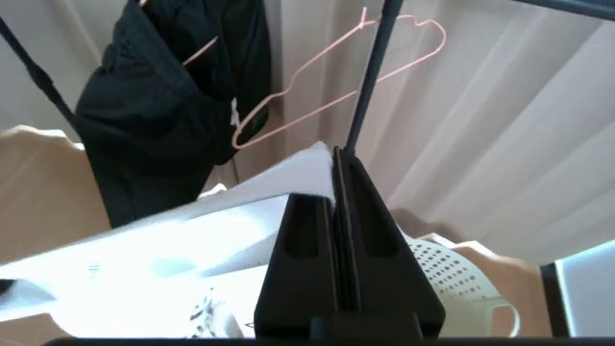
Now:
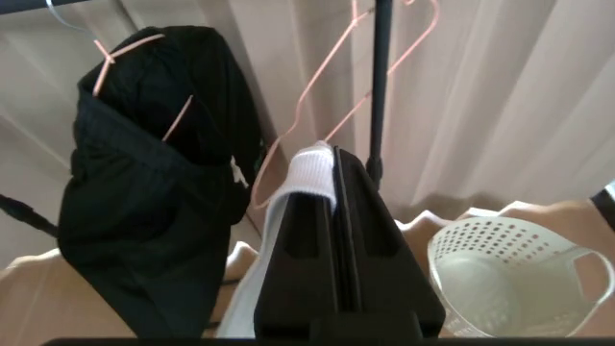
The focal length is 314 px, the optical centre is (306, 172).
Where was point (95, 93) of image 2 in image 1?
[141, 4]
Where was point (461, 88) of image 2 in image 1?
[455, 121]
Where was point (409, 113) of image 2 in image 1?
[404, 126]
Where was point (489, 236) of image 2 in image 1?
[435, 264]
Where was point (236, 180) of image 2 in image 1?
[232, 123]
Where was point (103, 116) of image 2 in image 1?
[141, 25]
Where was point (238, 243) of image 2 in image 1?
[218, 185]
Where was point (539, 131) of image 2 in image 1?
[511, 185]
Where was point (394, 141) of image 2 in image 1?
[384, 146]
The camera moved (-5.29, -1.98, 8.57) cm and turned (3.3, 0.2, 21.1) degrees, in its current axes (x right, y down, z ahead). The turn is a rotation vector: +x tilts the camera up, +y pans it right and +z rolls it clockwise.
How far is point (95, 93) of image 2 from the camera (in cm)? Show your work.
Match in image 1: (141, 4)
Lens distortion: small
Corrected for the turn = (141, 4) rotated by (-3.3, -0.2, -21.1) degrees = (98, 94)
Disparity in x = 98 − 95 = 3 px, too small to triangulate
Depth by eye ≈ 37.6 cm
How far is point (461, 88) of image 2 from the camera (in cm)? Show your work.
Match in image 1: (455, 121)
Lens distortion: small
Corrected for the turn = (455, 121) rotated by (-3.3, -0.2, -21.1) degrees = (427, 90)
Disparity in x = 427 − 461 = -34 px
Pixels from centre = 427 − 306 = 121 px
Depth = (focal length × move right − pixels from centre × move ahead) ÷ disparity = (314 × (-5.29) − 121 × 8.57) ÷ (-34) = (-1661.06 − 1036.97) ÷ (-34) = -2698.03 ÷ (-34) = 79.4 cm
